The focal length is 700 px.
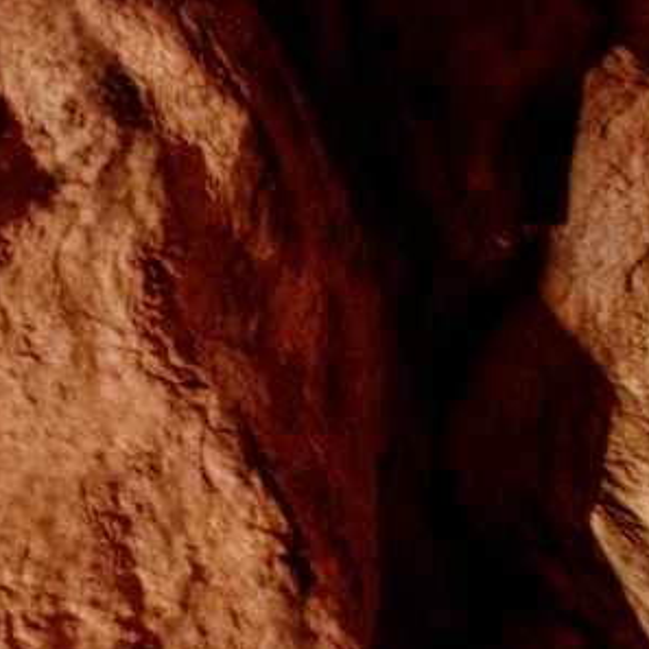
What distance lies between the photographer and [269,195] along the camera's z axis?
2.89 metres

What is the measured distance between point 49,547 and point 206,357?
89cm

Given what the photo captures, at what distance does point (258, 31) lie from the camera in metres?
3.47

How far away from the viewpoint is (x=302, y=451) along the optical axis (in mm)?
2580

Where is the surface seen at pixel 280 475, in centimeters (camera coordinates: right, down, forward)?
(-16, 53, 239)

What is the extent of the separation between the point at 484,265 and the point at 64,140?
284 centimetres

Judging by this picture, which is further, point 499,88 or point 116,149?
point 499,88

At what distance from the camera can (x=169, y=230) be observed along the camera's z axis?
8.28 feet

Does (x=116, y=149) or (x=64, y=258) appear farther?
(x=116, y=149)

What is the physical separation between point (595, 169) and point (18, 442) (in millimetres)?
4177

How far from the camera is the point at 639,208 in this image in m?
5.12

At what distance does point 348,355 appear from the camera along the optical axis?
3124mm

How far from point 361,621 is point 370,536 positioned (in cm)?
48

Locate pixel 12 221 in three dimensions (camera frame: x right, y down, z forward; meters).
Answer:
(-1.04, -0.34, 2.20)

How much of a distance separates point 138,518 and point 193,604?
0.99 feet

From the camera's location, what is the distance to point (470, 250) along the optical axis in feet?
15.0

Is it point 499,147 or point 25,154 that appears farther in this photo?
point 499,147

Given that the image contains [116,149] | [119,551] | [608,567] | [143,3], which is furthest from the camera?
[608,567]

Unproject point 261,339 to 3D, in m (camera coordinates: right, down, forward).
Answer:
(-0.26, 0.07, 2.74)

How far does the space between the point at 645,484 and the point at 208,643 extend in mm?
3617

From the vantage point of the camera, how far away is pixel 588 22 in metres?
5.09

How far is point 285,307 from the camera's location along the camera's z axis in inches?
113

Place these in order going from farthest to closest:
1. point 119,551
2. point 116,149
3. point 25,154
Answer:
point 116,149, point 25,154, point 119,551
